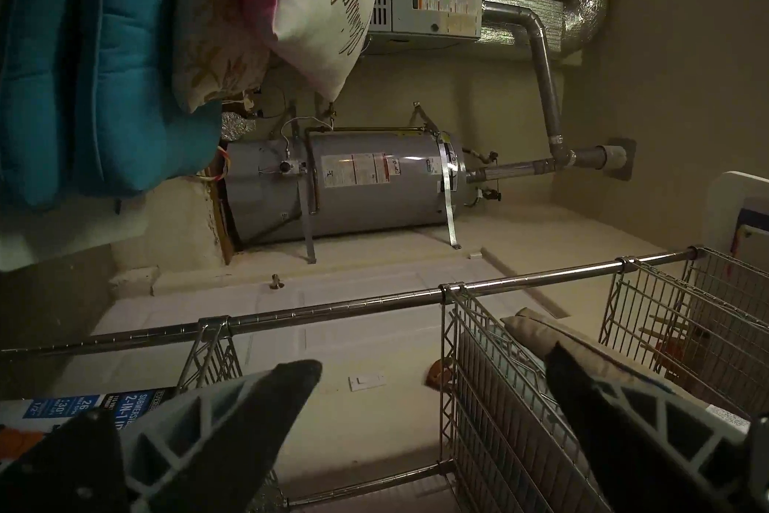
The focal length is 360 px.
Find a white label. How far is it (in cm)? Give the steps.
Pixel: (344, 171)
Edges: (322, 171), (388, 167)
Size in the image = sqrt((388 - 322)^2 + (171 - 167)^2) = 66 px
True size ≈ 37.9 cm
Depth = focal length * true size / size in the image = 360 * 37.9 / 66 = 206.7 cm
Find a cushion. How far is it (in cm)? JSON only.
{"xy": [134, 137], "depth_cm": 30.5}
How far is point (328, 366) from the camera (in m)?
1.173
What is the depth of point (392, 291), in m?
1.695
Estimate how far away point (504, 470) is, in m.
0.492
